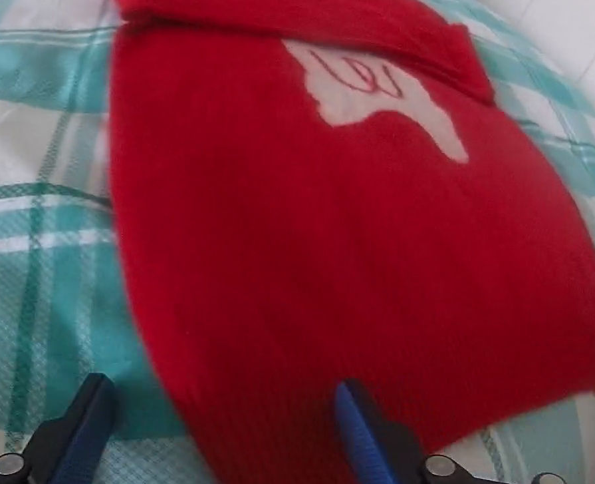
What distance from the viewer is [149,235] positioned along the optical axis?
13.8cm

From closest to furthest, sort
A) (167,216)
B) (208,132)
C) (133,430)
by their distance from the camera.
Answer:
(133,430) → (167,216) → (208,132)

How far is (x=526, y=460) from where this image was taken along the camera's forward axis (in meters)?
0.147

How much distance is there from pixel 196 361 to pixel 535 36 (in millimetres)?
1705

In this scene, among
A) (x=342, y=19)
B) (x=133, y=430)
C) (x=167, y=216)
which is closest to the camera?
(x=133, y=430)

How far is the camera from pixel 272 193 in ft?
0.568

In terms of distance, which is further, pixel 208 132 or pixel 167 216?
pixel 208 132

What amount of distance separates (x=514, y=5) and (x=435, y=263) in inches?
67.69

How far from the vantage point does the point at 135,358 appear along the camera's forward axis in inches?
4.50

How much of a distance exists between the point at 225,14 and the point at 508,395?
0.294 metres

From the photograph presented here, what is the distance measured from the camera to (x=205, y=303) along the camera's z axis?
0.130m

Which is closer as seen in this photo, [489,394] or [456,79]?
[489,394]

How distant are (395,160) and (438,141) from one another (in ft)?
0.184

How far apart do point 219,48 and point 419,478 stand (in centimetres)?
25.4

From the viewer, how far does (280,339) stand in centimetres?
13.2

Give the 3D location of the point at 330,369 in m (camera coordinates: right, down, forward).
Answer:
(0.012, 0.042, 0.133)

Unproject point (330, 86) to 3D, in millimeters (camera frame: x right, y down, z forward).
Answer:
(23, -98, 248)

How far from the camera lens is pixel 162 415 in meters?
0.107

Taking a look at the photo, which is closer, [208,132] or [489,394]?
[489,394]

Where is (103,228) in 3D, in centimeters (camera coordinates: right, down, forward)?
(-6.9, -0.6, 13.7)

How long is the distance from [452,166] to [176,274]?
7.28 inches

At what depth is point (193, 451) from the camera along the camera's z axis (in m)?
0.102

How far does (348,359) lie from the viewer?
0.137 meters
